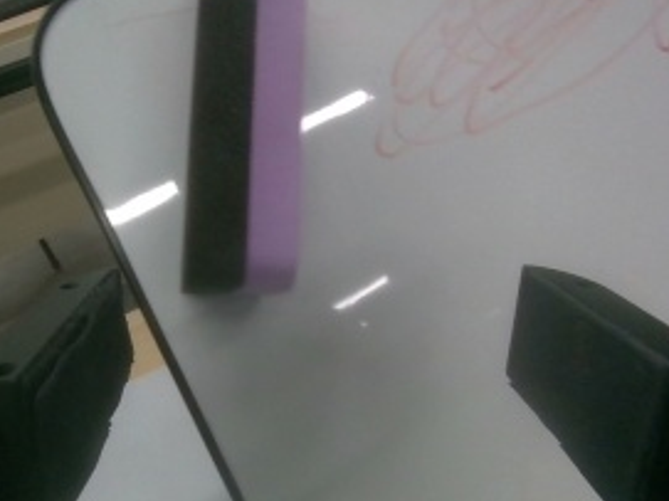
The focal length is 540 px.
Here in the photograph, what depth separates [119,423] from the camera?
333mm

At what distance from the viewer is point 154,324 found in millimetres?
169

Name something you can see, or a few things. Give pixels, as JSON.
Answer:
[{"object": "eraser", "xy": [245, 129]}]

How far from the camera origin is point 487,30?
0.726ft

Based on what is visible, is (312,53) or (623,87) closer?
(312,53)

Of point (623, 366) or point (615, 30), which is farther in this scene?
point (615, 30)

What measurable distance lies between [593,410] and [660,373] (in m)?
0.015

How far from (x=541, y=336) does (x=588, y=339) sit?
0.013 metres

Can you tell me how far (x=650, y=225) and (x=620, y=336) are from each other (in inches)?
6.99

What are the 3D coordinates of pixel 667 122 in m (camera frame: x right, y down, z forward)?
(0.137, -0.053, 0.242)

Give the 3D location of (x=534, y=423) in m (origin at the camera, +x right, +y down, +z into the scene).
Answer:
(0.073, 0.064, 0.206)

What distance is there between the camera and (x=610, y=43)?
0.783 ft

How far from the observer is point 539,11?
0.230 m

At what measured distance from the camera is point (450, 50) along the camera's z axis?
0.705ft

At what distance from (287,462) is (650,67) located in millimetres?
218

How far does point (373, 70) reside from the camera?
0.204m

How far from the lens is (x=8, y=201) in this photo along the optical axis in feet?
3.949

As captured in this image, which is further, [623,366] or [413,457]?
[413,457]
